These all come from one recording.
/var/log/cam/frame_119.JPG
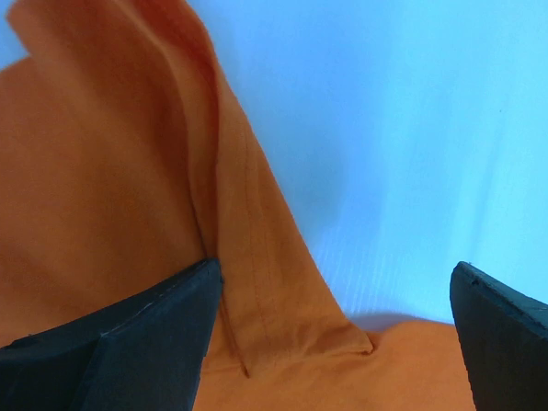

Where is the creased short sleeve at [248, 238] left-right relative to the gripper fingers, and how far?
Left 32 mm.
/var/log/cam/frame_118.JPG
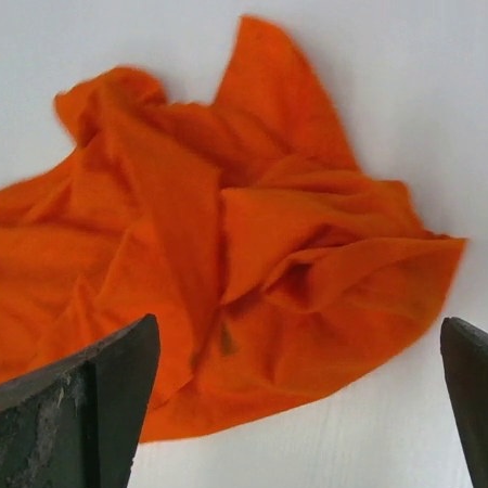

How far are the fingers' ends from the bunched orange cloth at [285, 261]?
130 mm.
